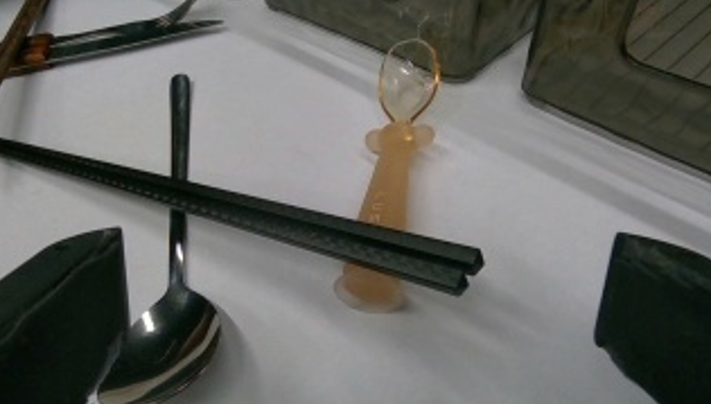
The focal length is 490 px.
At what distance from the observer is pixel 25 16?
304 mm

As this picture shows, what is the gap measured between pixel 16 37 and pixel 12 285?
0.973ft

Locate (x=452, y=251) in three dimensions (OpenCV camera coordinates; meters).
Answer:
(0.026, 0.013, 0.135)

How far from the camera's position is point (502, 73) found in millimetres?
232

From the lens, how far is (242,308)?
15.8cm

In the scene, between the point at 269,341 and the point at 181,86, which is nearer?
the point at 269,341

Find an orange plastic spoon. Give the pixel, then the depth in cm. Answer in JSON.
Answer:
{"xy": [387, 208], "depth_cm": 16.3}

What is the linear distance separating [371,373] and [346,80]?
0.482ft

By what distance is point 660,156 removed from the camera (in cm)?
18.9

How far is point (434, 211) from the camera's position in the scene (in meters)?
0.180

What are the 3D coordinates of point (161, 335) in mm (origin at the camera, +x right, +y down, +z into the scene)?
(-56, 38, 136)

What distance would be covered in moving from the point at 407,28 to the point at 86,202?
6.35 inches

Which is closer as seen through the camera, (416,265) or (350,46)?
(416,265)

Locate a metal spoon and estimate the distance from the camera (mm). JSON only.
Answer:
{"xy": [172, 332], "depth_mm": 137}

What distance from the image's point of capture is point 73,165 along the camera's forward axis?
20.4 cm

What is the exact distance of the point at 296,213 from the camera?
0.155 meters

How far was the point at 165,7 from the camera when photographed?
319 mm

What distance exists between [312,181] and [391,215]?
4.6 centimetres
